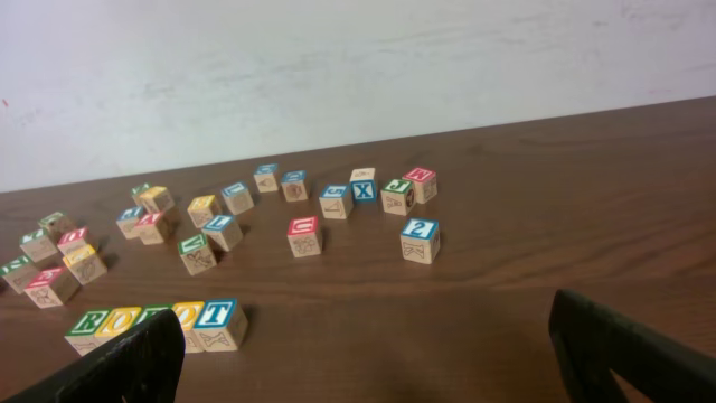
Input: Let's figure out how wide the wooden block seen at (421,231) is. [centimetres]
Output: 3.5 cm.
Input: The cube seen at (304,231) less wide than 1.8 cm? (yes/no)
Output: No.
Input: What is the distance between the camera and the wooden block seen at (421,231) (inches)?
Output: 13.5 in.
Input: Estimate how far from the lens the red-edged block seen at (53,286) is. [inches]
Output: 15.0 in.
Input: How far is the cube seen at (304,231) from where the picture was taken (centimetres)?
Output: 37.8 cm.
